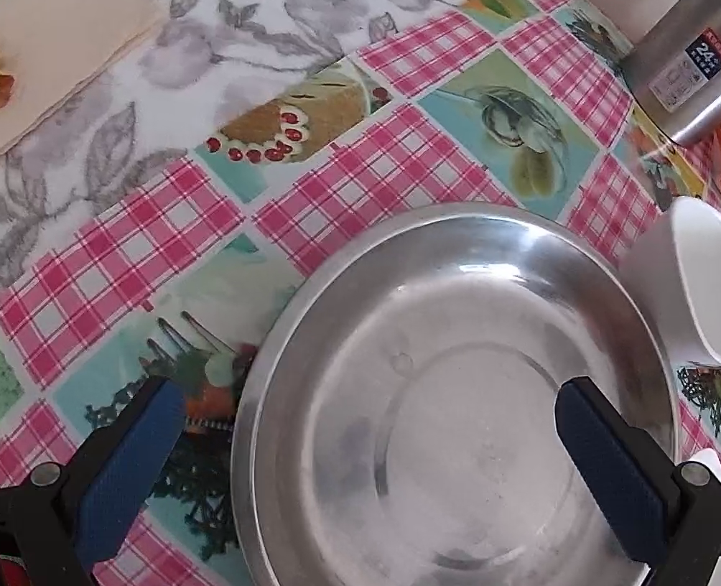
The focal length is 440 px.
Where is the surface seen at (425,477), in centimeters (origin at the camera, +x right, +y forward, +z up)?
(2.9, 18.7, -8.4)

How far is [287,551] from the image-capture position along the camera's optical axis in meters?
0.147

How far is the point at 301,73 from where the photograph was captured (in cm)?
23.6

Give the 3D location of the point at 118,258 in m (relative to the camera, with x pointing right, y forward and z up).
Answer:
(-0.108, 0.176, 0.013)

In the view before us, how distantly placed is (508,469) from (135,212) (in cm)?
21.8

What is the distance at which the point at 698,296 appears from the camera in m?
0.262

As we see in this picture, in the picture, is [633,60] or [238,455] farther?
[633,60]

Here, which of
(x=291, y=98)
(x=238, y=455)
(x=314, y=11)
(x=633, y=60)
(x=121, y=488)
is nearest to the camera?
(x=121, y=488)

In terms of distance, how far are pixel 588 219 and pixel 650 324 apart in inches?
3.53

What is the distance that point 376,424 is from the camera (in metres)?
0.189

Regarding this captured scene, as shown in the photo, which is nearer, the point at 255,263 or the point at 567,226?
the point at 255,263

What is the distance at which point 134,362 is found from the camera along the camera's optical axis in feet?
0.544

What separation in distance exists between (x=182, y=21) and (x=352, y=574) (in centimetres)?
31.9

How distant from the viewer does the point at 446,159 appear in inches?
9.68

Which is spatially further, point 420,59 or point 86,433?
point 420,59

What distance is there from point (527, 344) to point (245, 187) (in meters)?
0.166

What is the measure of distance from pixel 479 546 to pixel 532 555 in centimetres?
3.5

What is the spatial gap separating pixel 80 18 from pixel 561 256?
325 mm

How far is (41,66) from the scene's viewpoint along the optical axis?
0.182 m

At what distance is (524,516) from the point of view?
7.61 inches

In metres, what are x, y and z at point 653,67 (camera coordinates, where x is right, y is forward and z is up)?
(0.291, 0.323, 0.217)

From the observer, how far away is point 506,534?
188mm

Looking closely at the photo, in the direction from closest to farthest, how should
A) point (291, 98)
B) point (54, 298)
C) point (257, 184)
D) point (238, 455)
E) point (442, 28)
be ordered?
1. point (238, 455)
2. point (54, 298)
3. point (257, 184)
4. point (291, 98)
5. point (442, 28)
